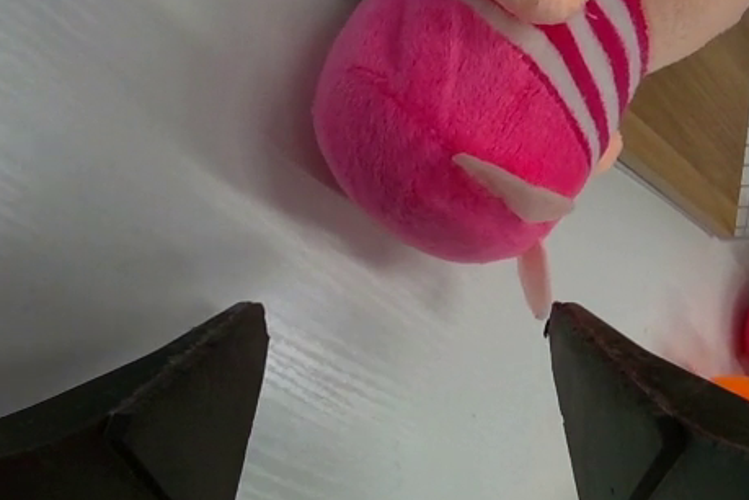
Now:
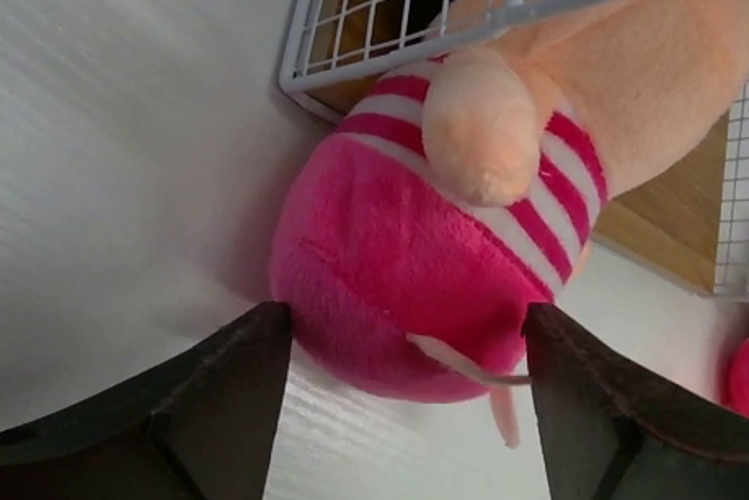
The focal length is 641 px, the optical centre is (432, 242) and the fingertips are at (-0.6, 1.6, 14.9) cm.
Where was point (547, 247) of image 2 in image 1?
[589, 98]
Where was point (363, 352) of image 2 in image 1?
[408, 174]
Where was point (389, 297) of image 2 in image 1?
[437, 116]
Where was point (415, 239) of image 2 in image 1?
[464, 63]
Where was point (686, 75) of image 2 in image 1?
out of view
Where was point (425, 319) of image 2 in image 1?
[470, 140]
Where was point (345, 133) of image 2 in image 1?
out of view
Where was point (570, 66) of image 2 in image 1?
out of view
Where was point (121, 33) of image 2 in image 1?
out of view
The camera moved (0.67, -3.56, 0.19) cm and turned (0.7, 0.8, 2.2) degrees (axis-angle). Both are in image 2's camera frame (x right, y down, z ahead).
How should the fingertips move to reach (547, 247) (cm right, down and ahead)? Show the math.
Same point in image 1: (589, 98)
Lens distortion: small
Without the rotation = (589, 98) rotated by (-0.7, -0.8, -2.2) degrees = (574, 101)
Disparity in y = 101 - 247 = -146 px
Pixels from centre = 101 - 242 = -141 px
Depth = (focal length · move down - pixels from centre · move ahead) / disparity = (641 · (-3.56) - (-141) · 0.19) / (-146) = (-2281.96 - (-26.79)) / (-146) = -2255.17 / (-146) = 15.4 cm
Right of the camera = (x - centre x) · depth / focal length = (547 - 432) · 15.4 / 641 = 2.8 cm
Down from the camera = (y - centre y) · depth / focal length = (247 - 242) · 15.4 / 641 = 0.1 cm
From the fingertips = (right, down, depth) - fingertips = (2.8, 0.1, 15.4) - (-0.6, 1.6, 14.9) = (3.4, -1.5, 0.5) cm
Between the fingers? maybe
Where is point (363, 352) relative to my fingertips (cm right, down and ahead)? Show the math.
Same point in image 1: (408, 174)
Lens distortion: small
Without the rotation = (408, 174) rotated by (-0.7, -0.8, -2.2) degrees = (397, 183)
Disparity in y = 183 - 352 = -169 px
Pixels from centre = 183 - 242 = -59 px
Depth = (focal length · move down - pixels from centre · move ahead) / disparity = (641 · (-3.56) - (-59) · 0.19) / (-169) = (-2281.96 - (-11.21)) / (-169) = -2270.75 / (-169) = 13.4 cm
Right of the camera = (x - centre x) · depth / focal length = (363 - 432) · 13.4 / 641 = -1.4 cm
Down from the camera = (y - centre y) · depth / focal length = (352 - 242) · 13.4 / 641 = 2.3 cm
From the fingertips = (right, down, depth) - fingertips = (-1.4, 2.3, 13.4) - (-0.6, 1.6, 14.9) = (-0.8, 0.7, -1.5) cm
Between the fingers? yes
